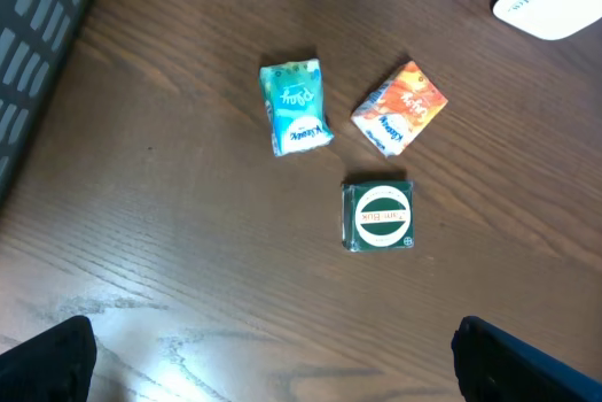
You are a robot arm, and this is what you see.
the dark-green box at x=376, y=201 side relative to gripper (left/right) ... Right.
forward distance from fingertips along the approach axis to the dark-green box ... 23.8 cm.
